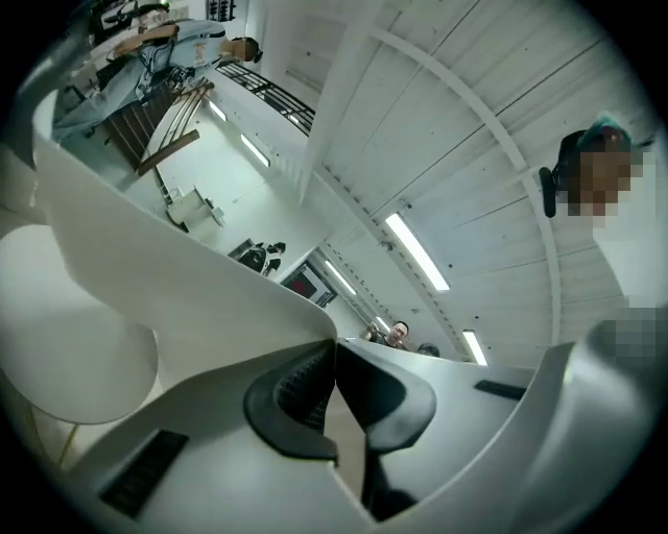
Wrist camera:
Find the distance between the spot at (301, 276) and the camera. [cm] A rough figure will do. Its depth is about 655 cm.
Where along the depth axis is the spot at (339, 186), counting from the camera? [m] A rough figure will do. 2.46 m.
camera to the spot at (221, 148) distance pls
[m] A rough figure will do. Roughly 3.09 m from the viewpoint.
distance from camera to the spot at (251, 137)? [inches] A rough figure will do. I'd estimate 124 in.
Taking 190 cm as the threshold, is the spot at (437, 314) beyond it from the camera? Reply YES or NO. YES.
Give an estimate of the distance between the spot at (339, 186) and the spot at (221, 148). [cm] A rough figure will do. Roughly 356 cm.
